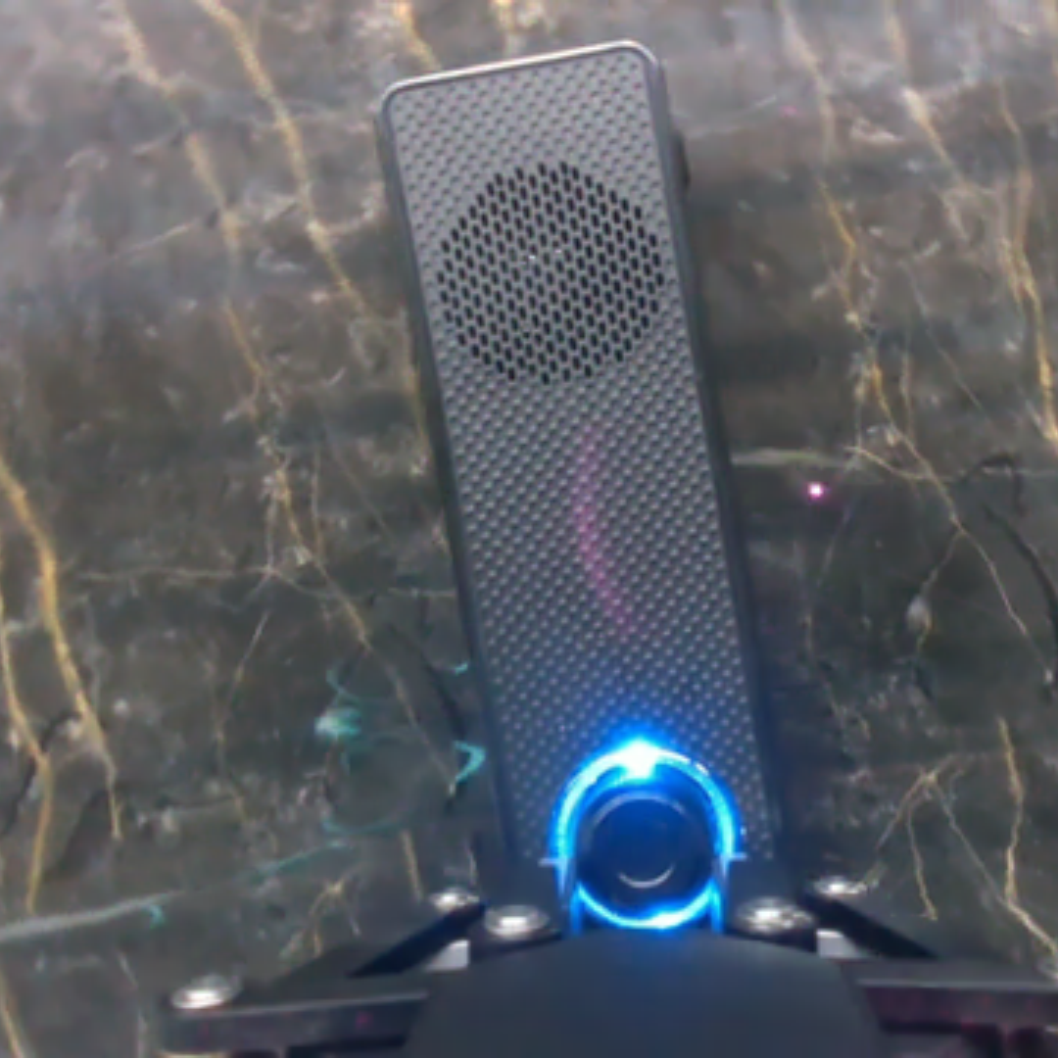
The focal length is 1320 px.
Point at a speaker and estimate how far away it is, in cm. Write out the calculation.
Position in the image: (533, 166)
Edges: (516, 63), (632, 744)
Size in pixels = √((632 - 516)² + (744 - 63)²) = 691 px
Physical size ≈ 12.0 cm
Distance from the camera = focal length · physical size / size in pixels = 1320 · 12.0 / 691 = 22.9 cm
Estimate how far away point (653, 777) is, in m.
0.232
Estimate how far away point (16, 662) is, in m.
0.327
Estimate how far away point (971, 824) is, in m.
0.318
